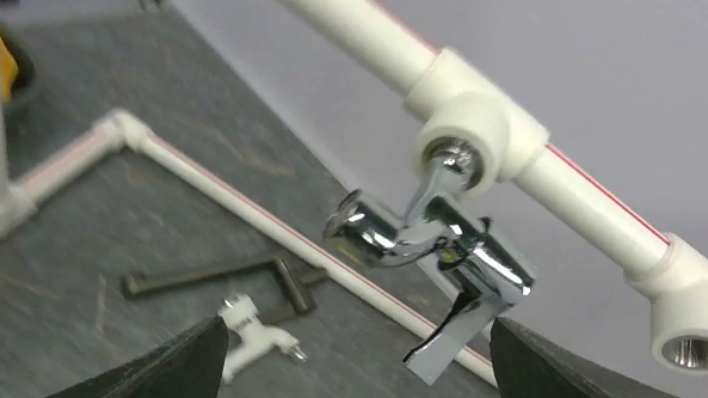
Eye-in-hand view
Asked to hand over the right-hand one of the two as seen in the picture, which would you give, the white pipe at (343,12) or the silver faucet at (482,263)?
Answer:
the silver faucet
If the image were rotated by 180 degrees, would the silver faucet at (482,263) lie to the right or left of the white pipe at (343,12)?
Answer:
left
